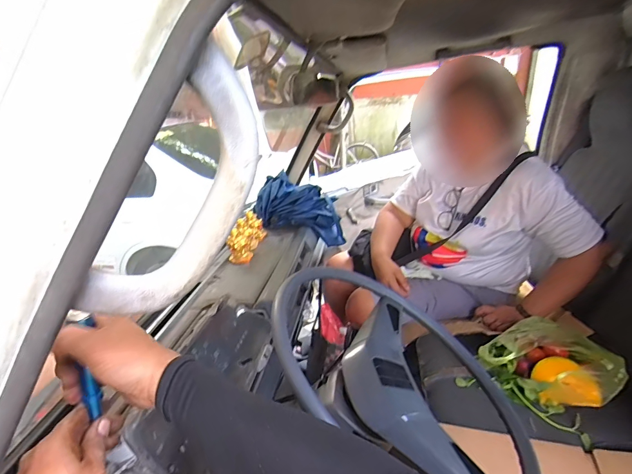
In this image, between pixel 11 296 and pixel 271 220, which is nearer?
pixel 11 296

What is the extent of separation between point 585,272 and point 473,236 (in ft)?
0.941

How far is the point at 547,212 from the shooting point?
1052 millimetres

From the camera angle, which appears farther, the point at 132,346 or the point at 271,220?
the point at 271,220

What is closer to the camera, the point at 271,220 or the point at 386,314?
the point at 386,314

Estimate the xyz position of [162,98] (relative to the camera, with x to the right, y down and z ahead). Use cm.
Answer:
(-7.6, -6.8, 17.3)

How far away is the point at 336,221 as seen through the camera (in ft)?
4.076

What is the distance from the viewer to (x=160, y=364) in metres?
0.344

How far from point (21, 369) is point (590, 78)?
5.274ft

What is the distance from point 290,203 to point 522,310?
0.764 meters

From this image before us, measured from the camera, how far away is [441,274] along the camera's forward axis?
1.230 m

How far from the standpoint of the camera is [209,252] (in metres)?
0.202

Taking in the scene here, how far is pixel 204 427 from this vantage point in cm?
32.2

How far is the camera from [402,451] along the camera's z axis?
1.453 ft

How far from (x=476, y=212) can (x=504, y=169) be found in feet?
0.504

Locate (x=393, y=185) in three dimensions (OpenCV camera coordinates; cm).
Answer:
(44.4, -30.2, 217.5)

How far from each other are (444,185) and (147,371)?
1.048 meters

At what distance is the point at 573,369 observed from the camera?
0.809m

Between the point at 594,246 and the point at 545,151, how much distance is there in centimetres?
61.6

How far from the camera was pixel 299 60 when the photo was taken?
762 mm

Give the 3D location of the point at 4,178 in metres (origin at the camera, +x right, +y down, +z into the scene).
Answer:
(-0.136, -0.026, 0.147)

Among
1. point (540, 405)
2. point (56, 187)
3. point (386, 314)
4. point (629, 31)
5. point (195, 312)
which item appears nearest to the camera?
point (56, 187)

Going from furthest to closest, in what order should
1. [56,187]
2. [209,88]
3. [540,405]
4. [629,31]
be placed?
[629,31]
[540,405]
[209,88]
[56,187]
